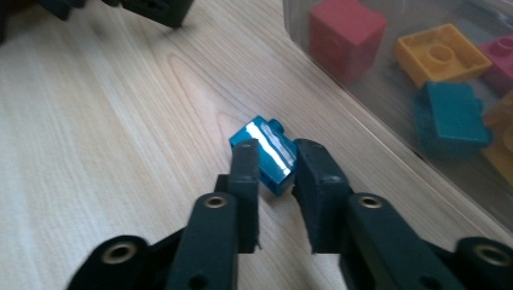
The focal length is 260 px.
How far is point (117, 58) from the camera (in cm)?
17.1
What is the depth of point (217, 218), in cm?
6.3
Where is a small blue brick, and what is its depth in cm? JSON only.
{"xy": [276, 148], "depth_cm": 9.9}
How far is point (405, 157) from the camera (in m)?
0.124
